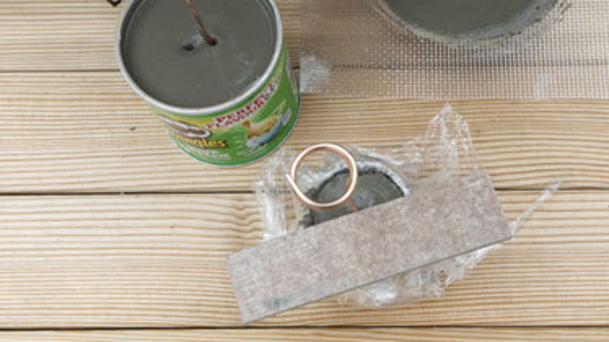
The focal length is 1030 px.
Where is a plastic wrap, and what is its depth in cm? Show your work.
Pixel: (406, 175)
Edges: (259, 204), (556, 188)
Size in the image = sqrt((556 - 259)^2 + (204 - 188)^2) = 297 px
True size ≈ 14.8 cm
Depth = focal length * true size / size in the image = 1030 * 14.8 / 297 = 51.3 cm
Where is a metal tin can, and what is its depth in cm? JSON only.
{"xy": [241, 111], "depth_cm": 44.6}
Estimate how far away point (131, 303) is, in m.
0.504
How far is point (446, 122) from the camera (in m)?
0.521
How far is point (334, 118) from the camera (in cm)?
52.5
